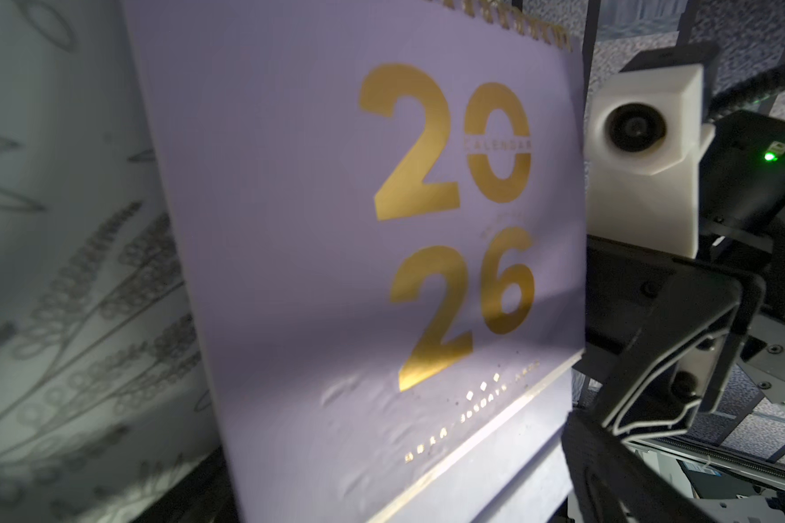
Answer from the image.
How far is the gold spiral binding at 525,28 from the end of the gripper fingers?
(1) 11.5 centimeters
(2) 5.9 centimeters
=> (1) 11.5 centimeters
